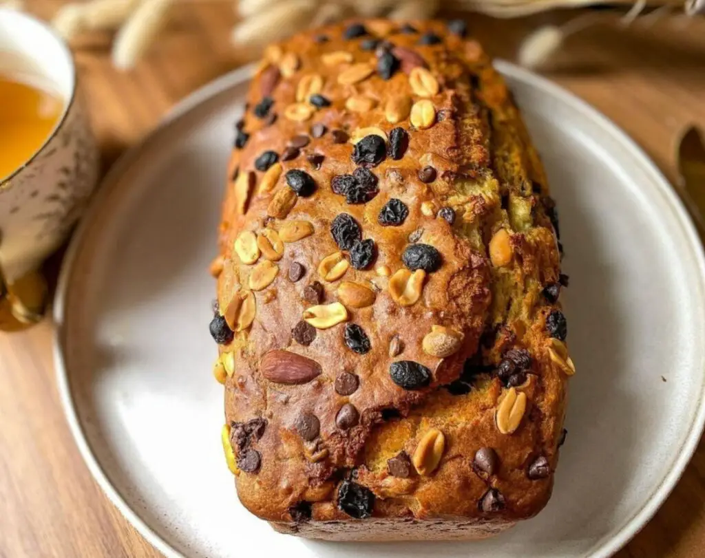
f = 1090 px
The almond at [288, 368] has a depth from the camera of 381mm.
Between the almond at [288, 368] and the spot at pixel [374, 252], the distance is 52mm.
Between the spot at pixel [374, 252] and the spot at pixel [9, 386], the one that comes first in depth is the spot at pixel [374, 252].
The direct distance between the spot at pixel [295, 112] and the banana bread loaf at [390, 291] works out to 98mm.
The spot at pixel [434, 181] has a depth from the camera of 400mm.
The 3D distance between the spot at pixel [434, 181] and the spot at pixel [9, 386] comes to 204mm.
